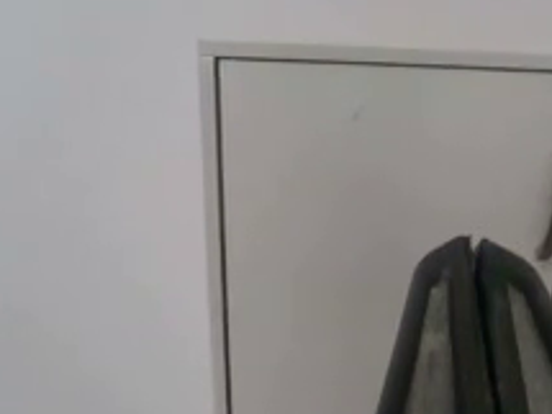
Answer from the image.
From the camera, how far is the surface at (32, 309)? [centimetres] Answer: Roughly 90.2 centimetres.
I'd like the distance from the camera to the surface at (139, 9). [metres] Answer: Looks like 0.746 metres.
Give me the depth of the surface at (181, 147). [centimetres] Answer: That's 81.0 centimetres.
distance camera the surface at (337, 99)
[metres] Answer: 0.488 metres.
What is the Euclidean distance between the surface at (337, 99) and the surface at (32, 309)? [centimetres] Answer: Estimated: 52.9 centimetres.
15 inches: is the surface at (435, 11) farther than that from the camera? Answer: Yep.
